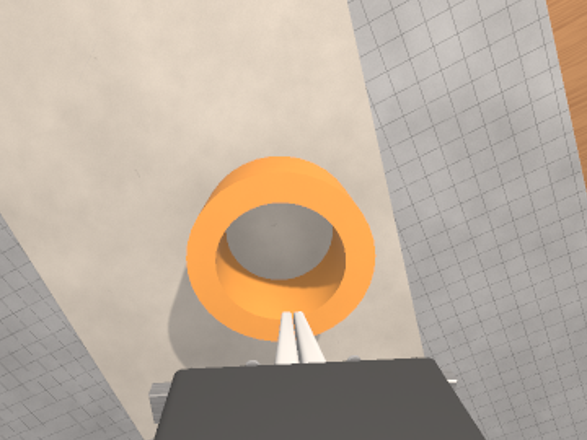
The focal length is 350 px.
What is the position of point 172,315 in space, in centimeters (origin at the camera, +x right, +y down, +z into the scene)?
(-9.7, 7.5, 26.6)

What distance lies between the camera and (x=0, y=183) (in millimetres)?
222

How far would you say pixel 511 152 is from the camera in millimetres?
238

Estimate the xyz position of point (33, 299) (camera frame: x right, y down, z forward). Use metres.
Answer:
(-0.203, 0.061, 0.255)

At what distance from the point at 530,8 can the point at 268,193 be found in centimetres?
18.5

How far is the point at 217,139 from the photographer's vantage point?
0.727 feet

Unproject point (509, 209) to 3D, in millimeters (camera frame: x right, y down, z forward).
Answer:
(148, -7, 252)

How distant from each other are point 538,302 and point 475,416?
122 mm

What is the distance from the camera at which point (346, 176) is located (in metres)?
0.236

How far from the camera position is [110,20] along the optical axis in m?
0.194

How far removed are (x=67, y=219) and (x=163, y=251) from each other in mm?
70

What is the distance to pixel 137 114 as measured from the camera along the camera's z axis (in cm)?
21.3

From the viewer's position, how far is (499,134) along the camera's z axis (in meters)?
0.233

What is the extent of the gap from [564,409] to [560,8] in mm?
1010

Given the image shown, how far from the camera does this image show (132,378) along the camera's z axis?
0.286 metres

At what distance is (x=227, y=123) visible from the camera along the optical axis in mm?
218
